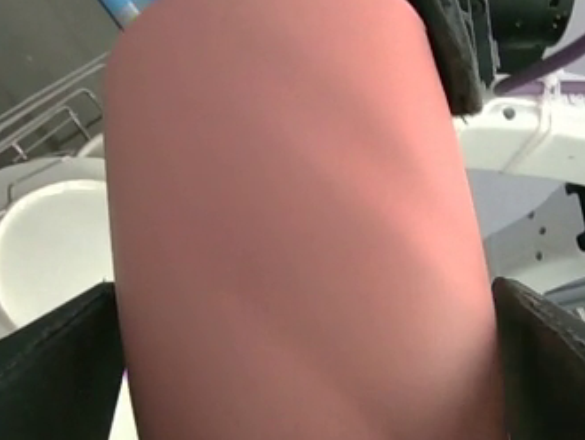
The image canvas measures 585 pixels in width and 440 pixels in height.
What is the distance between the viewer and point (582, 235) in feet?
1.600

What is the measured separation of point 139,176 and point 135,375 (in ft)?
0.110

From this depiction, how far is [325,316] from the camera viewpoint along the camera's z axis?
0.104 metres

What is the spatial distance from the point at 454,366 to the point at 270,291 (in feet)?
0.100

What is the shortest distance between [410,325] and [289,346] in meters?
0.019

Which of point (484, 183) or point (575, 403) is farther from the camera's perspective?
point (484, 183)

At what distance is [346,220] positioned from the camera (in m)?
0.109

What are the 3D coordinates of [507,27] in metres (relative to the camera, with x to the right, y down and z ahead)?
(0.092, -0.082, 0.293)

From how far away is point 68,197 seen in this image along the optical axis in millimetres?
406

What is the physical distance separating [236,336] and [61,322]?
1.29 inches

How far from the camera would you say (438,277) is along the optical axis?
0.360 ft

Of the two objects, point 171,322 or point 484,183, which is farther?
point 484,183

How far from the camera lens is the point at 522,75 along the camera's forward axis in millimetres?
332

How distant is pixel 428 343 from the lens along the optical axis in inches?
4.15

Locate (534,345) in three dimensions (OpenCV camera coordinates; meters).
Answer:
(0.041, 0.021, 0.117)

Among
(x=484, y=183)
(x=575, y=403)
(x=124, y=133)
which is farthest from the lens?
(x=484, y=183)

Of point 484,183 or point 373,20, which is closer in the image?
point 373,20

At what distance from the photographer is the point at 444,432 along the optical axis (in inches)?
4.04

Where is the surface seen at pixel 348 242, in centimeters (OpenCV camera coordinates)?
(0.9, 0.3, 10.8)

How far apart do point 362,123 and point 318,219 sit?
0.019m

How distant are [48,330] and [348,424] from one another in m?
0.051

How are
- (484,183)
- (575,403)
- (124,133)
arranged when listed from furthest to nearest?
(484,183) → (124,133) → (575,403)

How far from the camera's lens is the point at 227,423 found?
10.3cm
